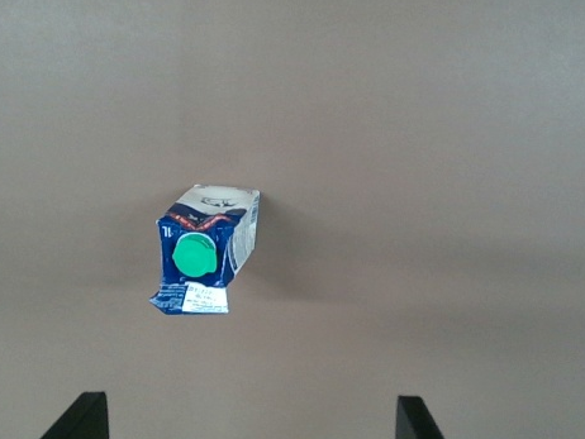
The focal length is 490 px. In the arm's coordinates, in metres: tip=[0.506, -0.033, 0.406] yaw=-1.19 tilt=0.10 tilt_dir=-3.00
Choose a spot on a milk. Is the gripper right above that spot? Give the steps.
Milk: at (204, 256)
Where the gripper would land: (284, 207)
Gap right in the image ≈ -0.056 m
Gap up in the image ≈ -0.003 m
Image right, in the arm's axes = (cos(yaw), sin(yaw)) = (cos(-1.19), sin(-1.19)) = (0.372, -0.928)
Image up, in the arm's axes = (-sin(yaw), cos(yaw)) = (0.928, 0.372)
Move = gap right × image right + gap up × image up = -0.056 × (0.372, -0.928) + (-0.003) × (0.928, 0.372) = (-0.024, 0.051) m
New position = tip + move = (0.506, -0.033) + (-0.024, 0.051) = (0.482, 0.018) m
Distance to move = √((-0.024)² + 0.051²) = 0.056 m
Lined up (within 0.02 m)? 0.056 ≥ 0.02, so no
